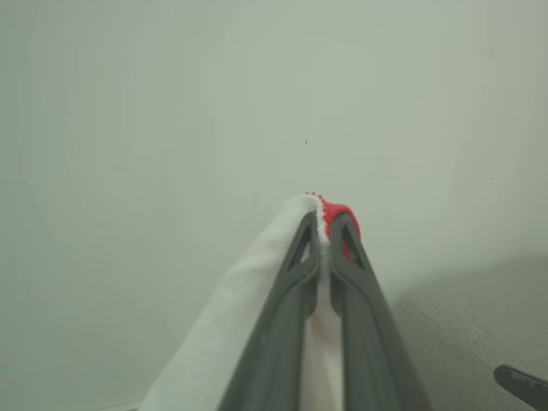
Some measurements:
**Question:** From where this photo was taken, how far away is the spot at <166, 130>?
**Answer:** 517 millimetres

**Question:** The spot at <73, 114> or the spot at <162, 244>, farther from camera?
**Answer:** The spot at <162, 244>

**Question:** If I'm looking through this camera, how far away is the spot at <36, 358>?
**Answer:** 563 millimetres

